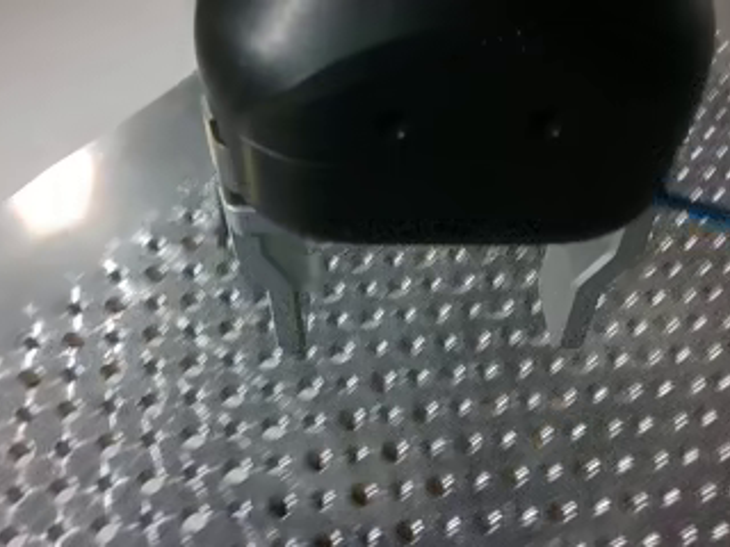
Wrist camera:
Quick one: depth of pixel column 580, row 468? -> I'd estimate 25.6 cm.
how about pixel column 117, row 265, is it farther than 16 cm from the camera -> Yep.
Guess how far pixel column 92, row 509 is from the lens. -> Looks like 22.9 cm.
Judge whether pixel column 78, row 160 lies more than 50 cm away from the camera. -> Nope.
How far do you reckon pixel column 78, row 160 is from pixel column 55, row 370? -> roughly 10.3 cm
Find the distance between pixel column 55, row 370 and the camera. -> I'd say 25.6 cm.
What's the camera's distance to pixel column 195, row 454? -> Roughly 24.3 cm from the viewpoint.
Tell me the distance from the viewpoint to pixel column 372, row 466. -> About 24.8 cm from the camera.
